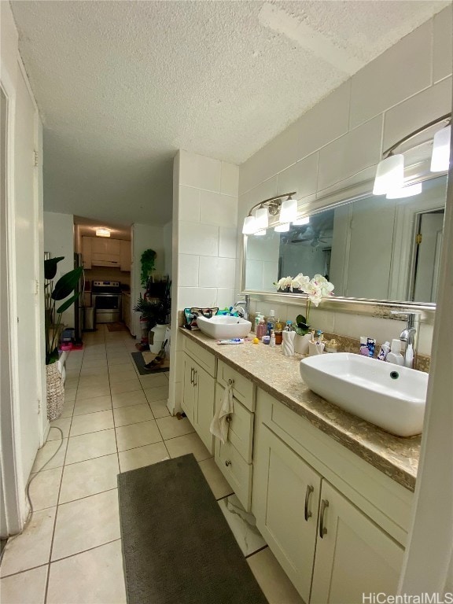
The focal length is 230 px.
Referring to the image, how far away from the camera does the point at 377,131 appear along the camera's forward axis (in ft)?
3.59

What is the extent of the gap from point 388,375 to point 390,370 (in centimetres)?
2

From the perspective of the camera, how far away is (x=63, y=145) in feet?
6.44

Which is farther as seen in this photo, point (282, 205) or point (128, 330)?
point (128, 330)

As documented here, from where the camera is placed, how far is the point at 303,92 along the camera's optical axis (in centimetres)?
133

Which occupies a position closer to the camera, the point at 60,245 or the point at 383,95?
the point at 383,95

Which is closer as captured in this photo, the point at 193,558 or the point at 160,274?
the point at 193,558

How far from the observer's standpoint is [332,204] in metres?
1.33

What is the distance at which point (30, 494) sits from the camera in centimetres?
129

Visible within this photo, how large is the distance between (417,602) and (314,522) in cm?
45

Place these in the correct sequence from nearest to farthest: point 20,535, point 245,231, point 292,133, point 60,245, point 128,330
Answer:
1. point 20,535
2. point 292,133
3. point 245,231
4. point 60,245
5. point 128,330

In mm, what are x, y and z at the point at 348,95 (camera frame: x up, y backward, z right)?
(1105, -1232, 650)

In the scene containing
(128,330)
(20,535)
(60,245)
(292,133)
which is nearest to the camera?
(20,535)

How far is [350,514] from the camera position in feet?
2.09

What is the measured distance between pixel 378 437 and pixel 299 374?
429 mm

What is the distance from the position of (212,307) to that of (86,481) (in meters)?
1.47

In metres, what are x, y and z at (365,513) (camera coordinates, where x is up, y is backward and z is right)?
(-0.55, -0.60, 0.36)

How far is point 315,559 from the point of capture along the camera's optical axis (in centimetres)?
75

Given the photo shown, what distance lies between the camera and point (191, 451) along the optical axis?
5.48 feet

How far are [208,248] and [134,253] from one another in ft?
9.73

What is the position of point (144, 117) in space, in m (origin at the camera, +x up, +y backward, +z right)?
(1.27, -1.58, -0.56)

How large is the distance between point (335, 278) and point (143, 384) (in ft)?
7.87

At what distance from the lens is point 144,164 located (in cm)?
224
